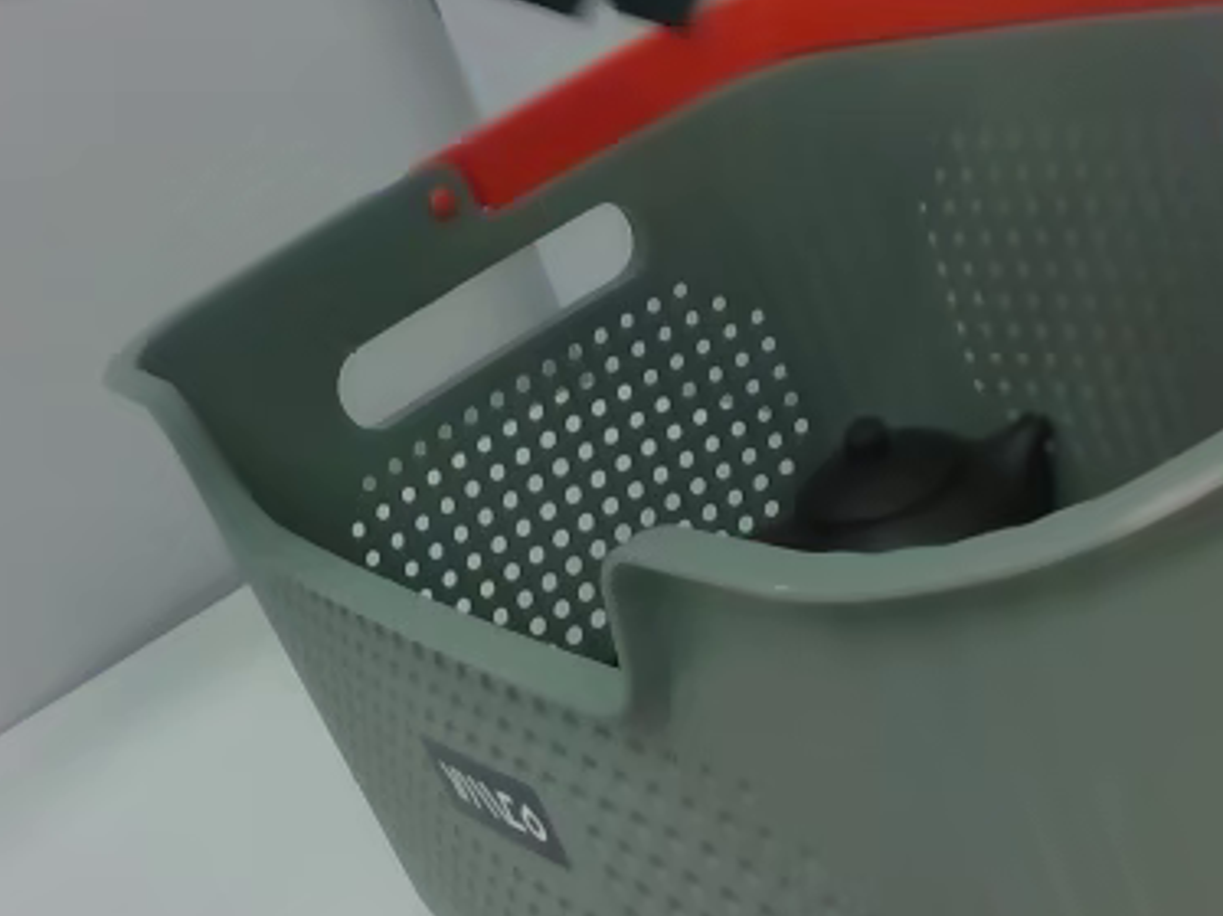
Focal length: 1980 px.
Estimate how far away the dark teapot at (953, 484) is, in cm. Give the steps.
Actual span ≈ 7.5 cm
Edges: (802, 484), (1054, 484)
Span in pixels = 1054 − 802 = 252 px
Depth = focal length × actual span / span in pixels = 1980 × 7.5 / 252 = 58.9 cm
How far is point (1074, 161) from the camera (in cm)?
54.2
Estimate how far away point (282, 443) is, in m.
0.574
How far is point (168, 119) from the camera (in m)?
0.830
